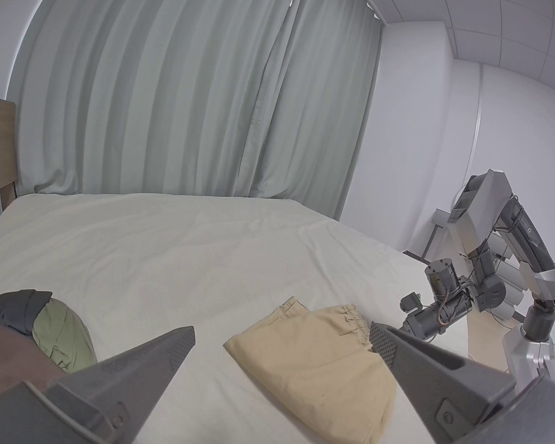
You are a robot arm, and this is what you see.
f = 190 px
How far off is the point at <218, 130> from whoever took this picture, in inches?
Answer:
Approximately 44.4 inches
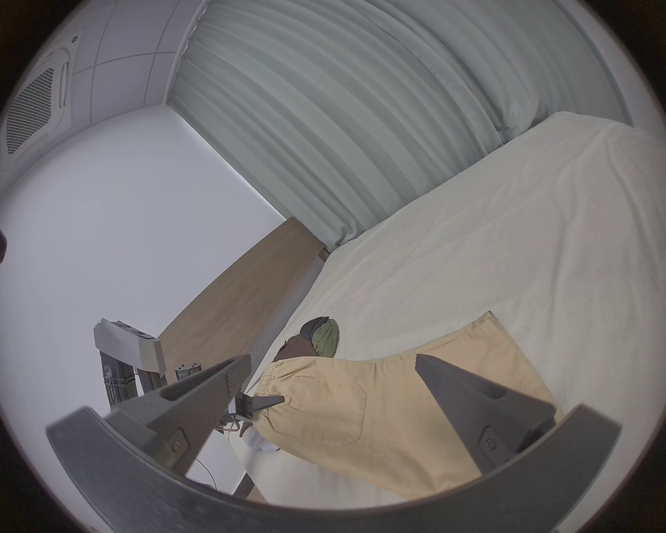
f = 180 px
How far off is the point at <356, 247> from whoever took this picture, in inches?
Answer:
Approximately 47.2 inches
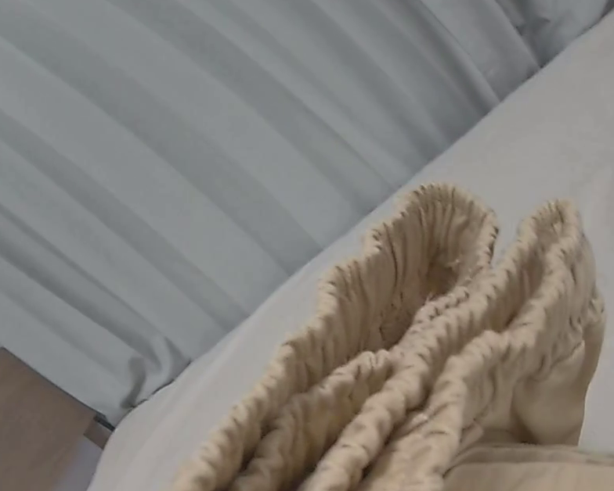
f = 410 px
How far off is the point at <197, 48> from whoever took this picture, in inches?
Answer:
Approximately 33.0 inches
